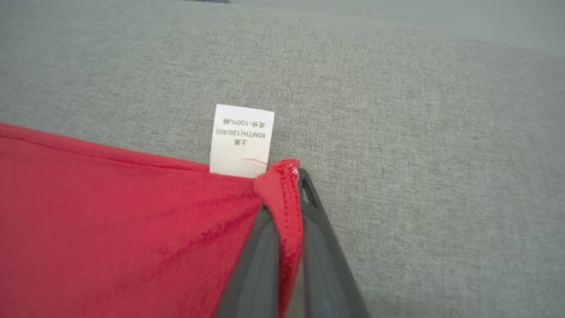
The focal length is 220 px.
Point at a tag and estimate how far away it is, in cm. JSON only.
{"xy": [241, 140], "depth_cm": 10.4}
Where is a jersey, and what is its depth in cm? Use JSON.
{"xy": [110, 212], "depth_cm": 10.1}
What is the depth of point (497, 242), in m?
0.105
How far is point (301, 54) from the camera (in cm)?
15.6
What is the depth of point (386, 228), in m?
0.105
